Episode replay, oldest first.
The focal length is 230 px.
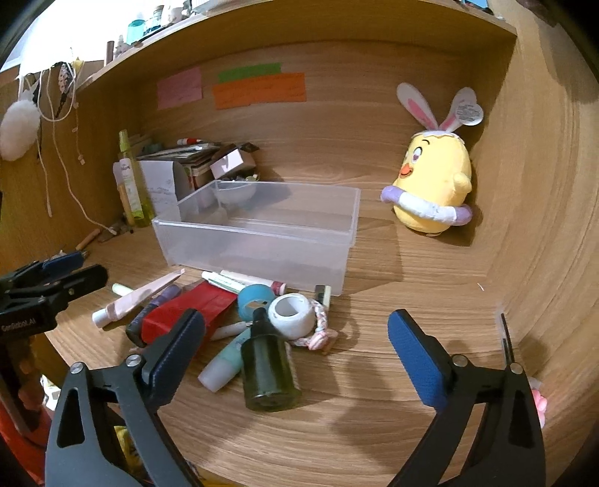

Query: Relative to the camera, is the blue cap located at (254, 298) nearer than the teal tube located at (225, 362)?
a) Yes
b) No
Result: b) No
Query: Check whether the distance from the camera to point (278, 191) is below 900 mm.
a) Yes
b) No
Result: a) Yes
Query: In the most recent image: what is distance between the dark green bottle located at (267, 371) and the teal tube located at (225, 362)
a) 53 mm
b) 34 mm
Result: a) 53 mm
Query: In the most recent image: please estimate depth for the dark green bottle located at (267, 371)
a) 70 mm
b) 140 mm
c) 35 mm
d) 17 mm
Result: b) 140 mm
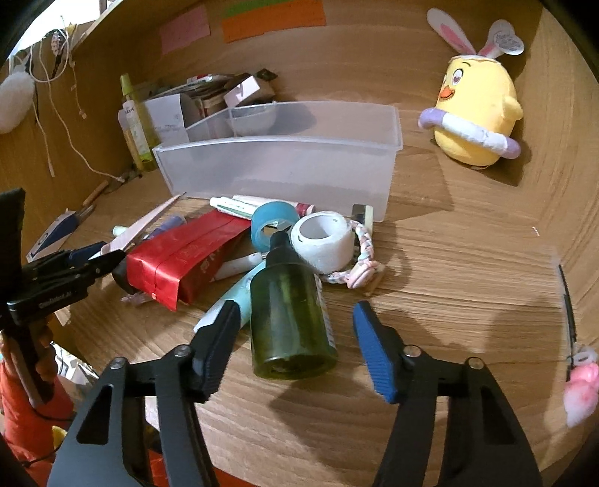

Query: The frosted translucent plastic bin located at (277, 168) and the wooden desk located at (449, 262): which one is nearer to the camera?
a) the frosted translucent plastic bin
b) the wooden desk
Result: b) the wooden desk
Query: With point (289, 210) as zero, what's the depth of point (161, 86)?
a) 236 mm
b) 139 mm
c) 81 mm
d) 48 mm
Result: a) 236 mm
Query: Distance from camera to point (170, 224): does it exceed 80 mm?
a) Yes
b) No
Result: a) Yes
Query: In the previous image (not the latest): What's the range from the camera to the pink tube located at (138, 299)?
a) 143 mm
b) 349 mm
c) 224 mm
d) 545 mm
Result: c) 224 mm
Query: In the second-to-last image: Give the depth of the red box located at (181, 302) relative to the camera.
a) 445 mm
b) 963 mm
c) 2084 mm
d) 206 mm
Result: d) 206 mm
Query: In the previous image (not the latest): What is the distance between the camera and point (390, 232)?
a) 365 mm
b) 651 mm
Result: a) 365 mm
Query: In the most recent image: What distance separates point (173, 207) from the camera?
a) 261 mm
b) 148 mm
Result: a) 261 mm
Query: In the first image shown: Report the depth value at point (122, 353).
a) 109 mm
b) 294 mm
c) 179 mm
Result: c) 179 mm
